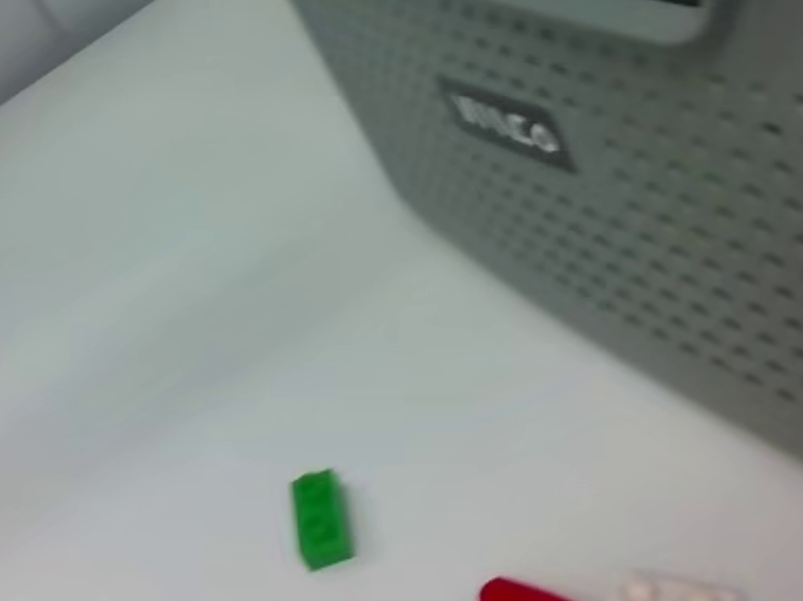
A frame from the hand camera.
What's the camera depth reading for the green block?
Its depth is about 41 cm.

